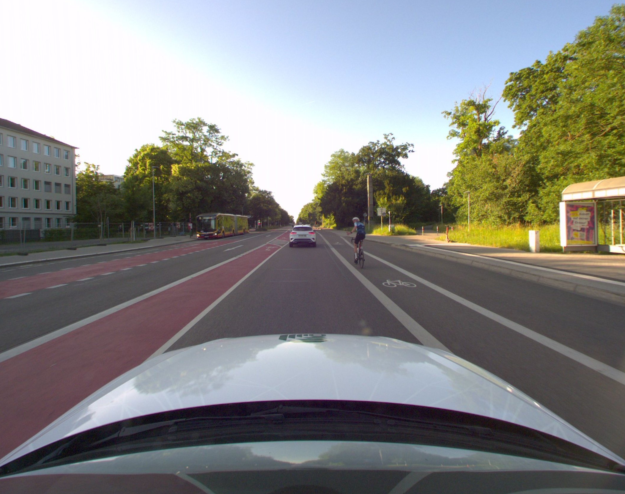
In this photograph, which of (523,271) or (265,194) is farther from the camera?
(265,194)

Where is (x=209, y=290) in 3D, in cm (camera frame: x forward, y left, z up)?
(674, 243, -100)

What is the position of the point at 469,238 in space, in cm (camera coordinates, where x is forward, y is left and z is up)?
(1998, -1048, 60)

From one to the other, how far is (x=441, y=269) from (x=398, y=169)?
55.4 meters

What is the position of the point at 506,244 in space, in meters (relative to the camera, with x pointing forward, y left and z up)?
(16.26, -10.50, 0.19)

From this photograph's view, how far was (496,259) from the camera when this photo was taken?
1105cm

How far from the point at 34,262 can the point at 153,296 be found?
48.3 feet

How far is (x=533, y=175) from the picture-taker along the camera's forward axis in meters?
28.0

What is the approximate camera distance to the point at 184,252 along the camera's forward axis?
681 inches

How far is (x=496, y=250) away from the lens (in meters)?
14.5

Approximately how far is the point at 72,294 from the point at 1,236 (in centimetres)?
4343

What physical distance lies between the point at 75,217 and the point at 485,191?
62.0m

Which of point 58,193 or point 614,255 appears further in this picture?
point 58,193

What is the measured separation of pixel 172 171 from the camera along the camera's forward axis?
51410mm

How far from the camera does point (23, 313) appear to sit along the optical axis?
508 centimetres

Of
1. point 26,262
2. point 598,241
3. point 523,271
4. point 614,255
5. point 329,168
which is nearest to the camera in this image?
point 523,271

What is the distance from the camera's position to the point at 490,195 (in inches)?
1065

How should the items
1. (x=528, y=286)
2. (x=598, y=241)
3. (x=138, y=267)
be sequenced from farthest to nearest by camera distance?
(x=598, y=241) > (x=138, y=267) > (x=528, y=286)

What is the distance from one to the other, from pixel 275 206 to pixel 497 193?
55776 millimetres

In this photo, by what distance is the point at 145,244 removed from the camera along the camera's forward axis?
27.1 meters

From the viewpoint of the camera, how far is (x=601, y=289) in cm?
633

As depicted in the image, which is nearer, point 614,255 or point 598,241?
point 614,255

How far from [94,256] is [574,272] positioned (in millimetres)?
23636
